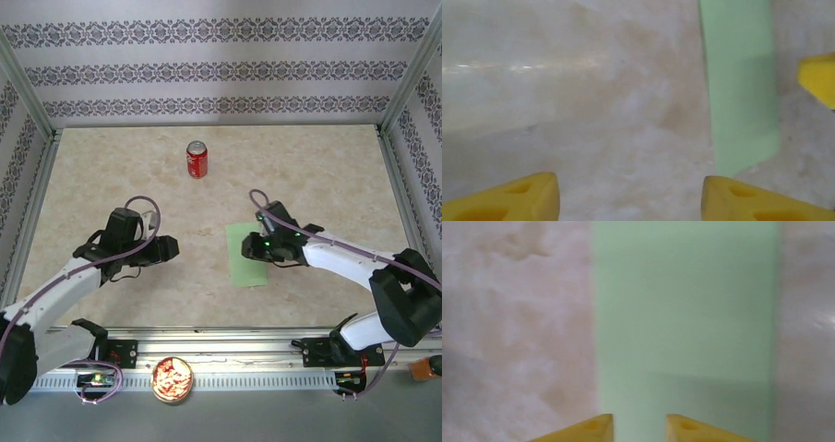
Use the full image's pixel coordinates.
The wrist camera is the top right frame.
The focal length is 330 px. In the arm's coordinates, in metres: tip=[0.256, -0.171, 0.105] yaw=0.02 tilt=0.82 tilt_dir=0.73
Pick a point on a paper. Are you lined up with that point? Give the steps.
Paper: pixel (738, 52)
Going straight down, the gripper lands at: (514, 143)
Error right in the picture ≈ 0.189 m
Error up in the picture ≈ 0.059 m
Picture right, in the arm's axes = (cos(yaw), sin(yaw)) = (cos(0.02), sin(0.02)) = (1.000, 0.020)
Picture up, in the arm's axes = (-sin(yaw), cos(yaw)) = (-0.020, 1.000)
Move = error right * picture right + error up * picture up = 0.189 * (1.000, 0.020) + 0.059 * (-0.020, 1.000) = (0.188, 0.063) m
New position = tip + move = (0.256, -0.171) + (0.188, 0.063) = (0.444, -0.108) m
Length of the move = sqrt(0.188^2 + 0.063^2) = 0.198 m
Lined up (within 0.02 m)? 0.198 >= 0.02, so no
